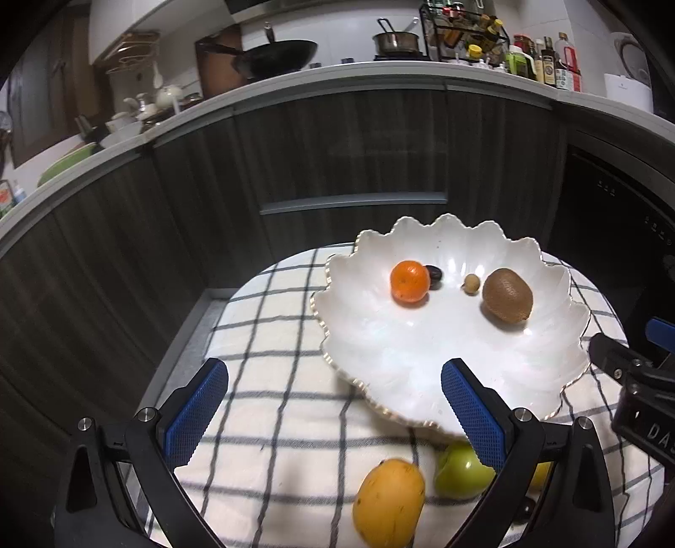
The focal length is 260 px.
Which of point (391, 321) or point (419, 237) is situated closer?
point (391, 321)

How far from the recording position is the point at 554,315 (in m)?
0.210

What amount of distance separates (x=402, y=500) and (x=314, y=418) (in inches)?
4.44

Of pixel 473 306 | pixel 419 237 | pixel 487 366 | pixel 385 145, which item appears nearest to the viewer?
pixel 487 366

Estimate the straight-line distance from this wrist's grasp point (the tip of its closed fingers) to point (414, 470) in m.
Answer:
0.114

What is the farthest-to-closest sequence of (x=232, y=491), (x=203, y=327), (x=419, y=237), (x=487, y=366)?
(x=203, y=327) > (x=419, y=237) > (x=487, y=366) > (x=232, y=491)

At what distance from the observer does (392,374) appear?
234 mm

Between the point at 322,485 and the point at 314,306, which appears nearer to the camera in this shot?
the point at 322,485

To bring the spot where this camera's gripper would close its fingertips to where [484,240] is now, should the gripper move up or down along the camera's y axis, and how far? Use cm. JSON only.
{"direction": "up", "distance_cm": 9.6}

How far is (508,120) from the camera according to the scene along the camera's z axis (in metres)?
0.494

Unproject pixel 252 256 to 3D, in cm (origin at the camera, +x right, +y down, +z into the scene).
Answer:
(-30.9, -11.4, 93.5)

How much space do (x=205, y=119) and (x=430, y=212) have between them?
2.471 feet

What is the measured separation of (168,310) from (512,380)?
104.0cm

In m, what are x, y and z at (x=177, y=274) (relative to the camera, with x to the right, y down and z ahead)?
(-0.626, -0.049, 0.902)

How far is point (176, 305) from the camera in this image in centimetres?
89.5

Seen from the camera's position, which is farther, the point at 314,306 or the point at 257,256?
the point at 257,256

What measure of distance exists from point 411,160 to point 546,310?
56.8 centimetres

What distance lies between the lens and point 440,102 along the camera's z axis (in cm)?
51.5

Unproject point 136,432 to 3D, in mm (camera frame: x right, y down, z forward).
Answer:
(-58, 43, 50)

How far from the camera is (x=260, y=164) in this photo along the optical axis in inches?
27.64

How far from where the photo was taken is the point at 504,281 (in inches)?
9.11

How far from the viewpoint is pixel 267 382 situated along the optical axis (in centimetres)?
25.2

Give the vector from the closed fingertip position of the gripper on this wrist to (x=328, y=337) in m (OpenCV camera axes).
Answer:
(-0.005, 0.008, 0.086)

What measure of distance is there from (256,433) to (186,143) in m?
0.856

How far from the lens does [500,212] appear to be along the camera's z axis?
2.246ft

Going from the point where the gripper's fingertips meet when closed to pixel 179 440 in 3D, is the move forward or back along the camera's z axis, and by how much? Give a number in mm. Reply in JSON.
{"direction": "back", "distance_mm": 73}

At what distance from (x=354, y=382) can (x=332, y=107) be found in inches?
26.50
